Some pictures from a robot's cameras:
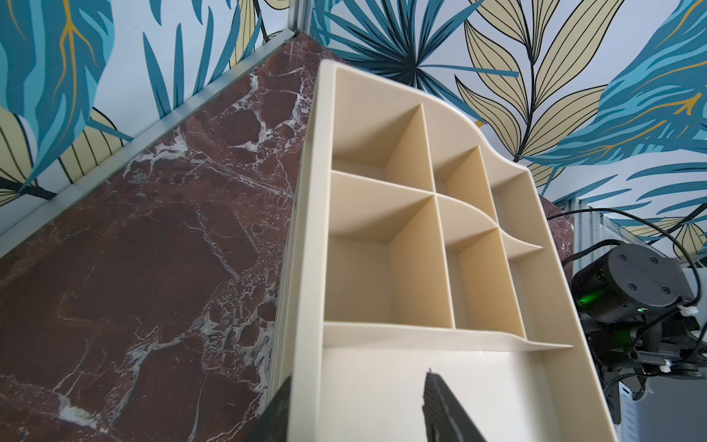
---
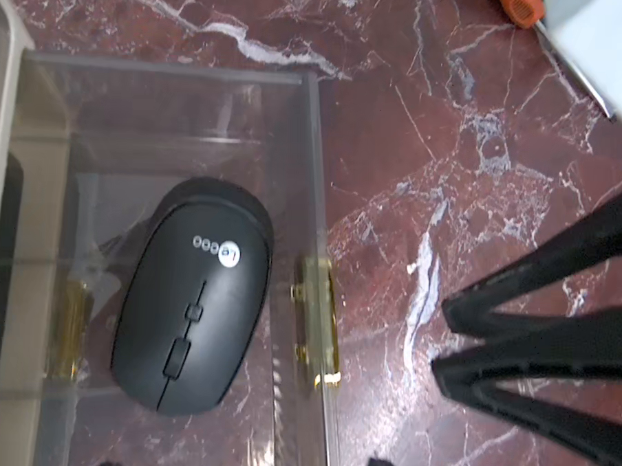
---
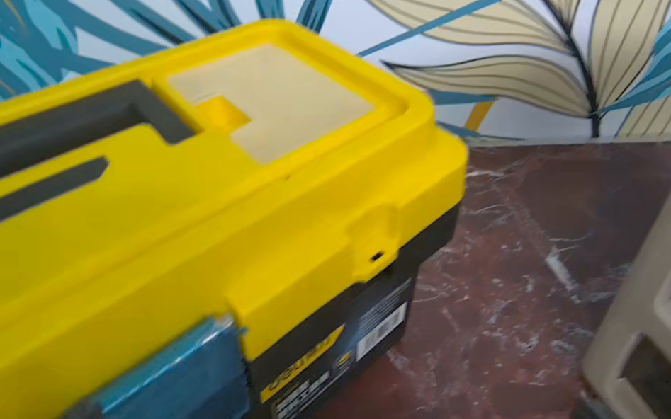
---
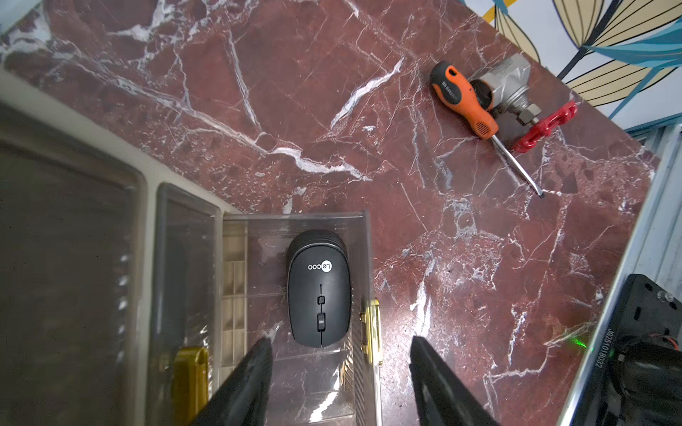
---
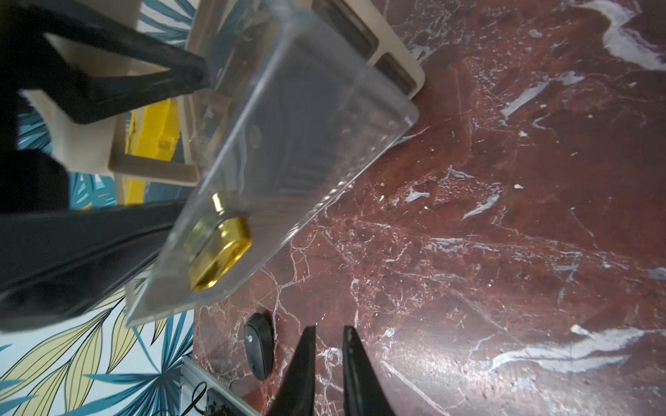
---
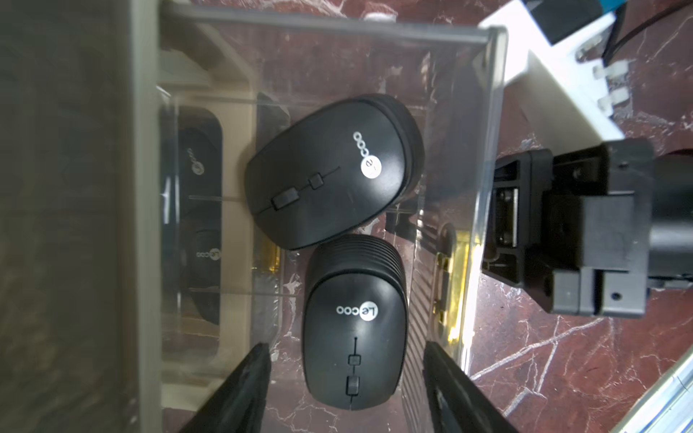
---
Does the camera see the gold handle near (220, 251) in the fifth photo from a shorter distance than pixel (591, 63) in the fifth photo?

yep

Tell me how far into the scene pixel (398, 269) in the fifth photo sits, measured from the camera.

approximately 25.5 cm

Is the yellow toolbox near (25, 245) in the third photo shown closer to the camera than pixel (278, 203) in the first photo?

yep

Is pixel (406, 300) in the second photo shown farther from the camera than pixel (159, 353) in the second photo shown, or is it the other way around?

pixel (406, 300) in the second photo shown

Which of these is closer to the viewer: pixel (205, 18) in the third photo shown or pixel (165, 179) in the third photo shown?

pixel (165, 179) in the third photo shown

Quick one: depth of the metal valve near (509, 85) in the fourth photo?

approximately 27.2 cm

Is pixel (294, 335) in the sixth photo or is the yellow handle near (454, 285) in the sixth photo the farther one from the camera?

pixel (294, 335) in the sixth photo

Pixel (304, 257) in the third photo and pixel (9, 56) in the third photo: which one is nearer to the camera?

pixel (304, 257) in the third photo

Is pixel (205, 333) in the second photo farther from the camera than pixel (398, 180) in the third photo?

nope

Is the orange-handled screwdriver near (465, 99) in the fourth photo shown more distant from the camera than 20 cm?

yep

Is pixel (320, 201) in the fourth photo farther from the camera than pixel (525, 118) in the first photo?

nope

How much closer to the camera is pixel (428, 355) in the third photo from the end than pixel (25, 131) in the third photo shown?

13.2 cm

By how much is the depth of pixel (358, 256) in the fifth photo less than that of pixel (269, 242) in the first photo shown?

9.4 cm

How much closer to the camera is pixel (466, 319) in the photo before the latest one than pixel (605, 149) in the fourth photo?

11.2 cm

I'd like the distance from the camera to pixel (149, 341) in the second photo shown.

approximately 18.3 cm

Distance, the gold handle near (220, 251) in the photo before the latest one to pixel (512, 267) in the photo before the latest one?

approximately 21.8 cm

